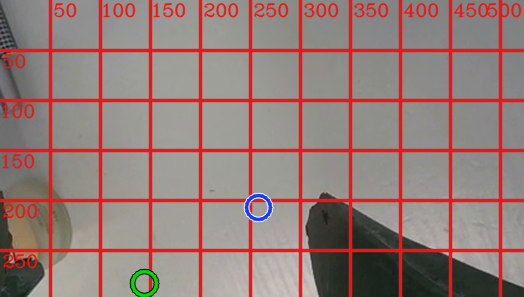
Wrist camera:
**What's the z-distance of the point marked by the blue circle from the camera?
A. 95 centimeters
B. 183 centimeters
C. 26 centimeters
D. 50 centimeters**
C

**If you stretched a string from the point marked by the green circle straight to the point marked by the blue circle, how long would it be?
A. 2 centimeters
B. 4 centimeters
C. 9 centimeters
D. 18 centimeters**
C

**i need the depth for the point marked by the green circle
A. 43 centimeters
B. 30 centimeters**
B

